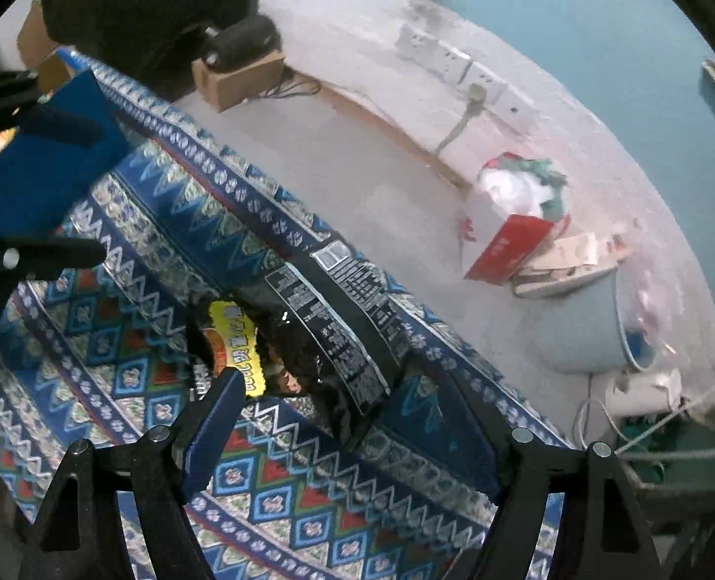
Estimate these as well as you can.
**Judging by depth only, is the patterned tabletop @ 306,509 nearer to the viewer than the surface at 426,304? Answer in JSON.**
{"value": true}

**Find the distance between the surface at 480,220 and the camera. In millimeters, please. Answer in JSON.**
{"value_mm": 523}

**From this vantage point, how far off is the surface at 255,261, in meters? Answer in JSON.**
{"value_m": 0.211}

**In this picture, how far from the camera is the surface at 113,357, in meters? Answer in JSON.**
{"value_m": 0.174}

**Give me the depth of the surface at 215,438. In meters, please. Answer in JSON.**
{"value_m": 0.075}

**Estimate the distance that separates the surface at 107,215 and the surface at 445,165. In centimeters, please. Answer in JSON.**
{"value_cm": 74.5}

